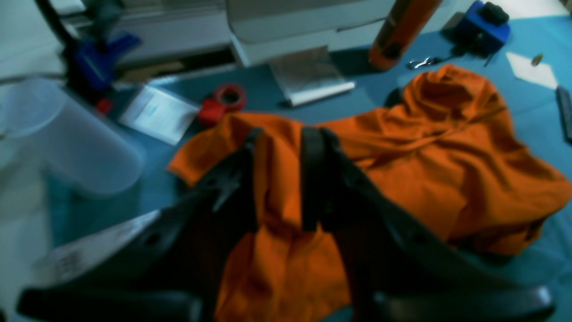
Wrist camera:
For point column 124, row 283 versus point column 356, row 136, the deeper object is point column 356, row 136.
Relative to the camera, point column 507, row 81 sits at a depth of 0.477 m.
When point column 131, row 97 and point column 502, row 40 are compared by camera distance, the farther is point column 502, row 40.
